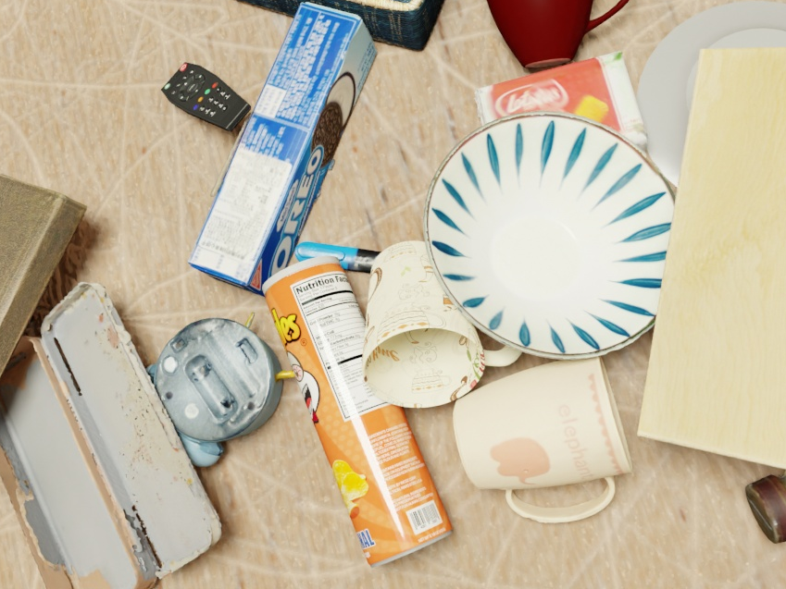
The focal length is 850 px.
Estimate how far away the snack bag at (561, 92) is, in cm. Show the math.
Edges: (480, 119), (631, 82)
Actual size ~ 11.7 cm
Apparent size = sqrt((631 - 480)**2 + (119 - 82)**2) = 155 px
Distance from the camera = focal length * actual size / apparent size = 850 * 11.7 / 155 = 64.2 cm
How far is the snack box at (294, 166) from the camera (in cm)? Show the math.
Edges: (346, 12), (227, 283)
Actual size ~ 23.0 cm
Apparent size = sqrt((346 - 227)**2 + (283 - 12)**2) = 296 px
Distance from the camera = focal length * actual size / apparent size = 850 * 23.0 / 296 = 66.0 cm
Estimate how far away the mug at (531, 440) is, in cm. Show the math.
Edges: (463, 468), (620, 420)
Actual size ~ 11.1 cm
Apparent size = sqrt((620 - 463)**2 + (468 - 420)**2) = 164 px
Distance from the camera = focal length * actual size / apparent size = 850 * 11.1 / 164 = 57.5 cm
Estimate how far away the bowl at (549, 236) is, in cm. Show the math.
Edges: (424, 236), (669, 236)
Actual size ~ 17.2 cm
Apparent size = 669 - 424 = 245 px
Distance from the camera = focal length * actual size / apparent size = 850 * 17.2 / 245 = 59.7 cm
